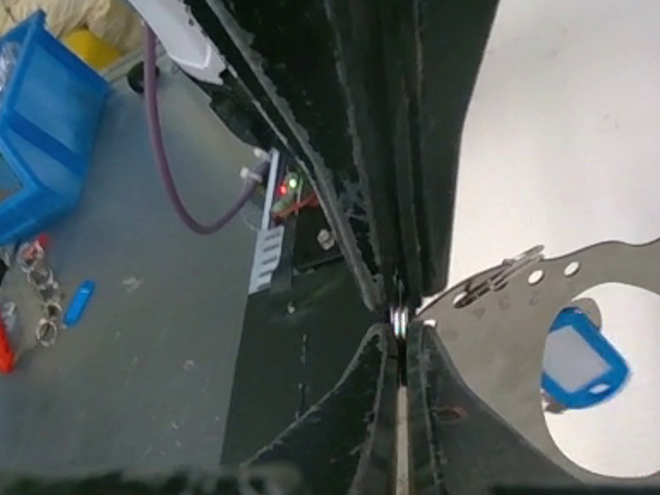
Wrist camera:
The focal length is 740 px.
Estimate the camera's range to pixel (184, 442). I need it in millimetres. 540 millimetres
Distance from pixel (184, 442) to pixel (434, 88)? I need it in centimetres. 47.8 centimetres
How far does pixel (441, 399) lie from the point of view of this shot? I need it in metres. 0.101 metres
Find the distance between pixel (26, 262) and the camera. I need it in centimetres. 82.0 centimetres
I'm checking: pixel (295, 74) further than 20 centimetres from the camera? No
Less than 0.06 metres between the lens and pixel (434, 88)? No
